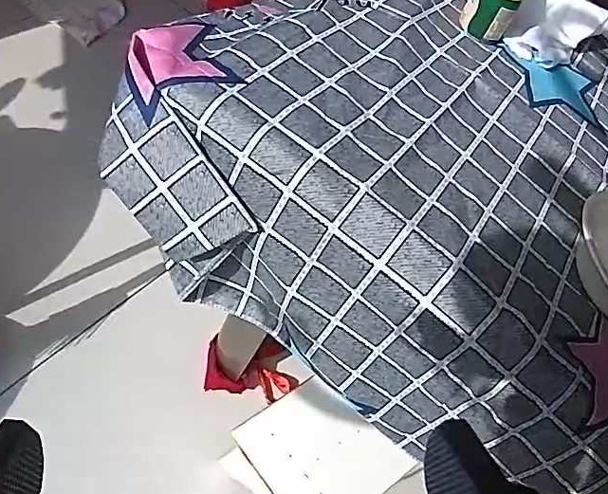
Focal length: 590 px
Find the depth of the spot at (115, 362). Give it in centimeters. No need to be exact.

Approximately 85 cm.

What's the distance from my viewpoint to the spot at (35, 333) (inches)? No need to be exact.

Approximately 33 in.

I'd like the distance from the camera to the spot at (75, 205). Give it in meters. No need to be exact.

Approximately 0.98 m.

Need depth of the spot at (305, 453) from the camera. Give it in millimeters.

Approximately 671 mm.

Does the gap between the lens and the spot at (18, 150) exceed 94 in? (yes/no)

No.

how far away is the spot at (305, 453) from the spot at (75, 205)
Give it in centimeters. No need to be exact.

Approximately 61 cm.

